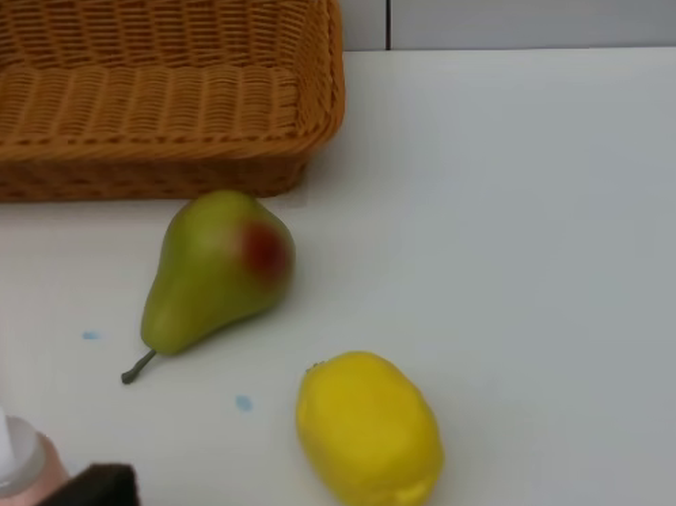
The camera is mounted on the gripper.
> If the wrist camera rolled 180 degrees about its lens axis, on which side of the green-red pear would the yellow lemon appear, left or right? Answer in JSON.
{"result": "left"}
> Would a gripper nudging the small pink bottle at [6, 468] straight to the image's closest side edge push it right or left? Answer in JSON.
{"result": "left"}
> Splitting the image down the middle and listing items per half, on which half's list, right or left, does the green-red pear appear? Answer in JSON.
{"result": "left"}
> A gripper starting at the camera moves straight at a fixed speed. Which of the green-red pear or the small pink bottle at [6, 468] takes less time to reach? Answer in JSON.
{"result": "the small pink bottle"}
> Reading the image from its left edge, does the yellow lemon come later than the small pink bottle at [6, 468]? Answer in JSON.
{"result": "yes"}
> If they were matching objects, which would take up fewer pixels in this wrist-camera shot, the small pink bottle at [6, 468] or the green-red pear? Answer in JSON.
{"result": "the green-red pear"}
